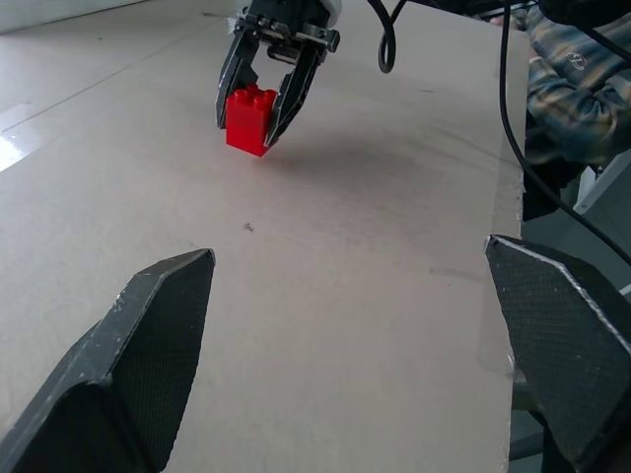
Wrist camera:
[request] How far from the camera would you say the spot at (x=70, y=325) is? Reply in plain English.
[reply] Looks like 195 millimeters.
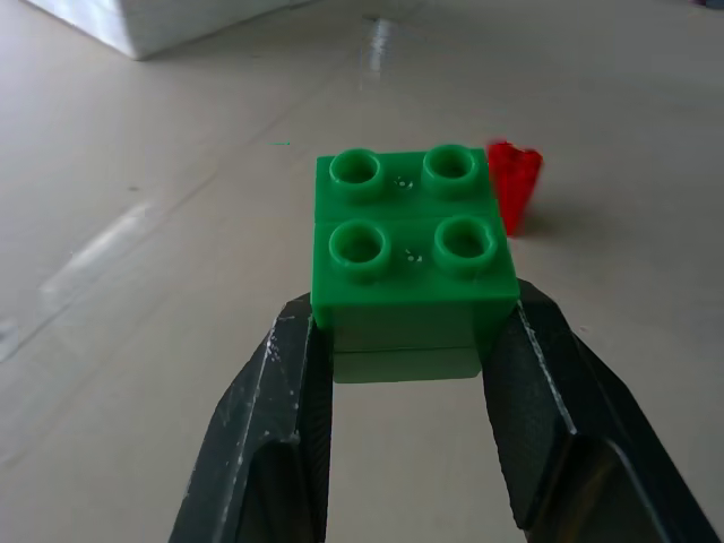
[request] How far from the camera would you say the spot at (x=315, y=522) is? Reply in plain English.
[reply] Looks like 66 millimeters.
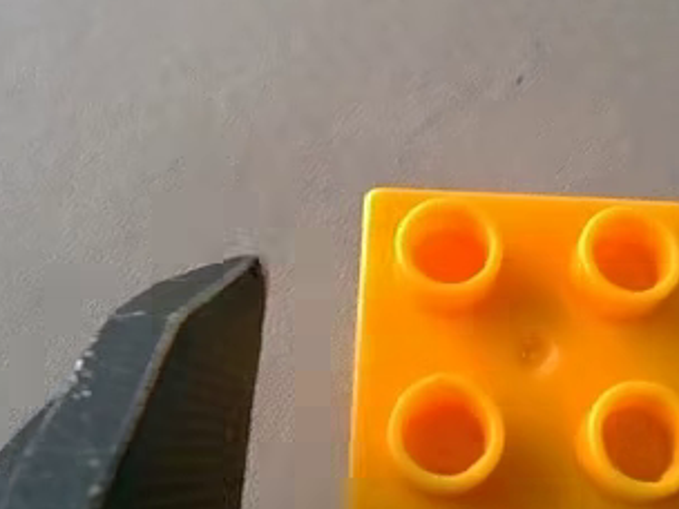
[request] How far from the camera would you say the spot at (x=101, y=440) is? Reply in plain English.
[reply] Looks like 68 millimeters.
